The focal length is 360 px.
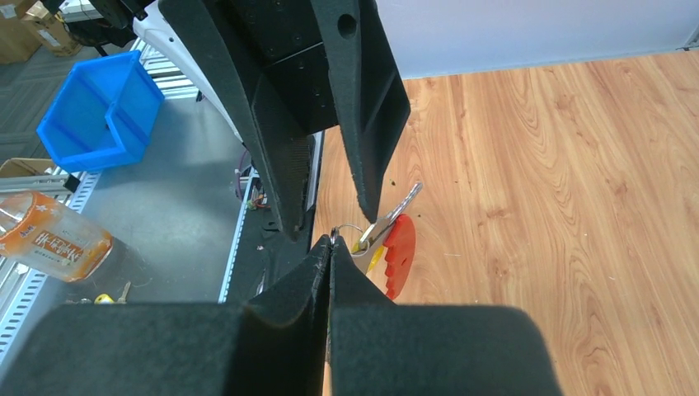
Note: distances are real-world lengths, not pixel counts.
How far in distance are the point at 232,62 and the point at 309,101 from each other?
51 mm

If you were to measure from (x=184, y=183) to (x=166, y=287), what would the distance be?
0.205m

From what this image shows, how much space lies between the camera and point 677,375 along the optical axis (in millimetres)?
390

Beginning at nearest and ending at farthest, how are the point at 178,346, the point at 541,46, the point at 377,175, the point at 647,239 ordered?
the point at 178,346, the point at 377,175, the point at 647,239, the point at 541,46

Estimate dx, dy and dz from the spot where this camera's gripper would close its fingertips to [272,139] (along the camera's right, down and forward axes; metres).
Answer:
(-0.030, -0.047, 0.021)

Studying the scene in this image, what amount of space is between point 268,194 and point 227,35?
0.073 meters

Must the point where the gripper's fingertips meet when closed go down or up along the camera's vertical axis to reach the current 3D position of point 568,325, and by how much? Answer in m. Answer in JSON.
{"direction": "down", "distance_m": 0.141}

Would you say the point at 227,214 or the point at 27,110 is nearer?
the point at 227,214

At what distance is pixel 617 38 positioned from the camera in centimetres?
68.8

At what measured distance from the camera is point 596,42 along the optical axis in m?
0.699

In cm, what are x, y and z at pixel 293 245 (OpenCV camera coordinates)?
(-8.3, 7.8, 55.9)

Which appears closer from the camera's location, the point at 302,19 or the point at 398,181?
the point at 302,19

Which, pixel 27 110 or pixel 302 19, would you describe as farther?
pixel 27 110

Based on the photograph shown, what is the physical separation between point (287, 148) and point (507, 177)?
0.474 metres

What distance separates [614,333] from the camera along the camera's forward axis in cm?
42.1

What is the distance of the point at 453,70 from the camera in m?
0.781

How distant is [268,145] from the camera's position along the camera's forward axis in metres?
0.165

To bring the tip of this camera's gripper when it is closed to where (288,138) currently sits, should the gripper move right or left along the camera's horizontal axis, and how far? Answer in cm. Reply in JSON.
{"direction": "left", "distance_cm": 2.5}

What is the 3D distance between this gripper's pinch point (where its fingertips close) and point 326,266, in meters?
0.042

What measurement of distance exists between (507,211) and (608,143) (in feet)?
0.695

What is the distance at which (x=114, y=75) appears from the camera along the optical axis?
77.0 cm

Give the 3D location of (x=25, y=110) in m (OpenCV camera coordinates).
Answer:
(-2.106, -0.558, 2.310)

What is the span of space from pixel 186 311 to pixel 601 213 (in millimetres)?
606

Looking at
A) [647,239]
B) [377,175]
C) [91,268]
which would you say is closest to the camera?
[377,175]

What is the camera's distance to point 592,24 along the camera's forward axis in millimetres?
669

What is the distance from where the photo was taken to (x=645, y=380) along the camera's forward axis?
15.45 inches

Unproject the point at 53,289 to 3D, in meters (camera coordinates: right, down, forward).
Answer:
(-0.497, 0.158, 0.595)
